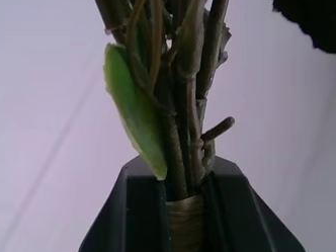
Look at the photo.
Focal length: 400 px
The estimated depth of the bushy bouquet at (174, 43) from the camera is 7.3 centimetres.
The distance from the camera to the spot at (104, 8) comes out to 7.6 centimetres.
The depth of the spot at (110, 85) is 7.4 centimetres.
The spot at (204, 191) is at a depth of 8.0 centimetres.
